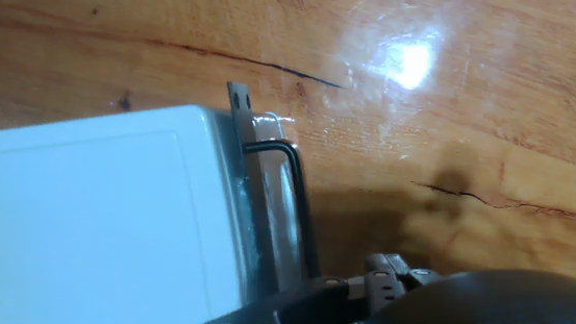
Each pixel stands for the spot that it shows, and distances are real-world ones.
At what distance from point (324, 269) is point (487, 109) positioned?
0.197 metres

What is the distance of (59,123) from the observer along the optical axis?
0.230 meters

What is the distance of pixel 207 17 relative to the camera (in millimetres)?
419

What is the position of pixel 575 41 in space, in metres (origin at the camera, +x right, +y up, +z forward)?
(0.233, 0.098, 0.375)

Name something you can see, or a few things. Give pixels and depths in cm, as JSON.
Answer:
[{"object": "knob", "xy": [299, 184], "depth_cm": 25.2}]

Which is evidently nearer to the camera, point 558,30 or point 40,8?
point 558,30

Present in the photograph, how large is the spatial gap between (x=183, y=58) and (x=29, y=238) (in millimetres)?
231

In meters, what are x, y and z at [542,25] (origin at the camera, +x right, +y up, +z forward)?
(0.207, 0.111, 0.377)

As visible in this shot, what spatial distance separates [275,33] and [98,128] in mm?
222

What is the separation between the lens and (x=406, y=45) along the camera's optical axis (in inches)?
15.55

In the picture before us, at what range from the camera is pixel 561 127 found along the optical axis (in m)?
0.382

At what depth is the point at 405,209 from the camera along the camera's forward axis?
40.7cm

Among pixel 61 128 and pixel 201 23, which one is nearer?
pixel 61 128

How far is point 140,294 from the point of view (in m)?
0.231

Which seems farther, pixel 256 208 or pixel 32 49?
pixel 32 49

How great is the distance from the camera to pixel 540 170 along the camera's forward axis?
387mm

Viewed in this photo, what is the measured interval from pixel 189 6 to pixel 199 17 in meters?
0.013

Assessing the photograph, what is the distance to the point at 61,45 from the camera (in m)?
0.441
